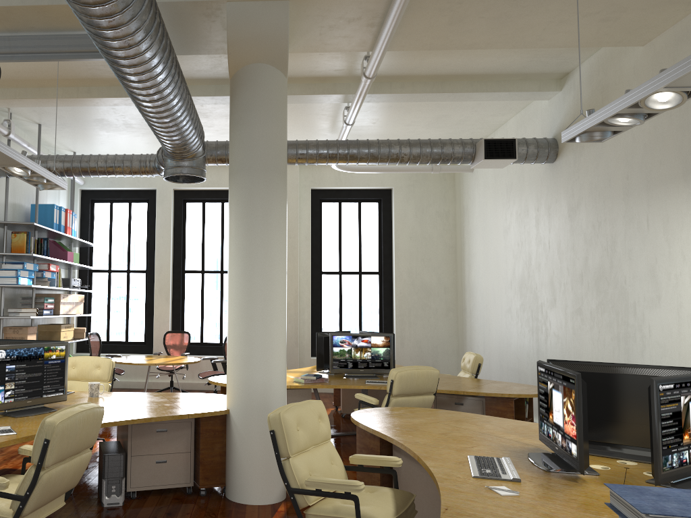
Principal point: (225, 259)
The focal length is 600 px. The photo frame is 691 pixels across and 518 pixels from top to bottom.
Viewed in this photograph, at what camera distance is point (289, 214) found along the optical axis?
11.5m

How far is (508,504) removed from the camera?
2.68 meters

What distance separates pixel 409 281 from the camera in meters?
11.4

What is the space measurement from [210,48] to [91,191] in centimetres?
690

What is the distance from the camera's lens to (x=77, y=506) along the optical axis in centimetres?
480

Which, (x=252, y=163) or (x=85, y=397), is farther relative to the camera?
(x=85, y=397)

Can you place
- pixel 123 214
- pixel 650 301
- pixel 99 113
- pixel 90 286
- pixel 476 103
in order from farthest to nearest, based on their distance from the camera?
pixel 123 214, pixel 90 286, pixel 99 113, pixel 476 103, pixel 650 301

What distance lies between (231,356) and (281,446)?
1.67 meters

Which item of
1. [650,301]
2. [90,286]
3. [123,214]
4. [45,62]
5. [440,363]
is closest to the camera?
[650,301]

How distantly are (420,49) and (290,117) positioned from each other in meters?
3.21

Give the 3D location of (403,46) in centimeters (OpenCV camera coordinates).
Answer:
(171, -205, 577)

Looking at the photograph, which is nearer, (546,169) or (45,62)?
(45,62)

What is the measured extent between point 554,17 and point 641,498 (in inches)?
177

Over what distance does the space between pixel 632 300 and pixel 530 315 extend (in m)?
2.32

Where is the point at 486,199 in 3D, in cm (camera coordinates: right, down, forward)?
(429, -98, 983)

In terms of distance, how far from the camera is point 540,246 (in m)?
7.87

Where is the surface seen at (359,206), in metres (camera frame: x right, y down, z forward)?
(2.66, -1.04, 11.94)

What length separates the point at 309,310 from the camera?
454 inches

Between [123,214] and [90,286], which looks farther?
[123,214]

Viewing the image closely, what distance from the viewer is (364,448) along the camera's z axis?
4.73m

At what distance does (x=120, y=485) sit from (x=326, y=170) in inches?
325

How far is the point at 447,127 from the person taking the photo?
9.32 meters

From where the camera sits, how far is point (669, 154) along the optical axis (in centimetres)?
535
